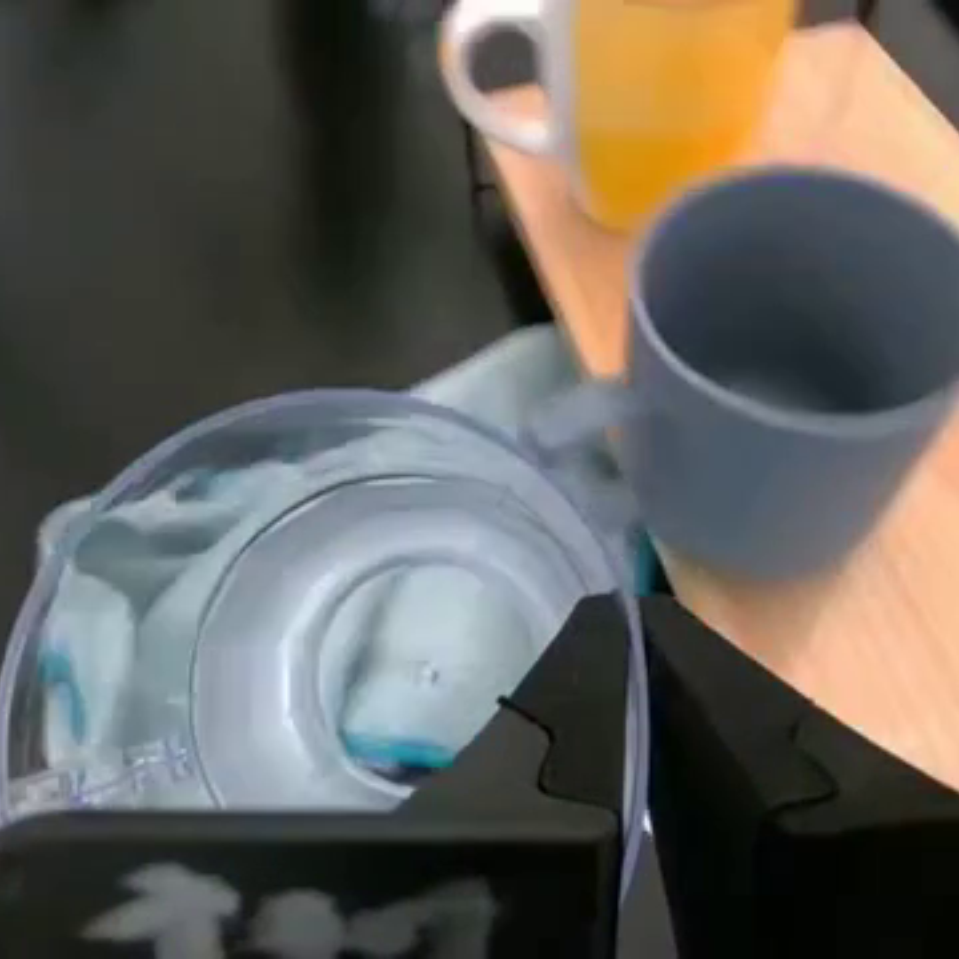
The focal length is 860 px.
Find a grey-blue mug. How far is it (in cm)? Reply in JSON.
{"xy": [813, 331], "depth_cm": 25.0}
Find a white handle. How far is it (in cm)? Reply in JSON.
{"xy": [534, 137], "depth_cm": 31.4}
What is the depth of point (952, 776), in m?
0.23
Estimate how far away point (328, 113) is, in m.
0.45
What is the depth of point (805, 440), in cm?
17.9
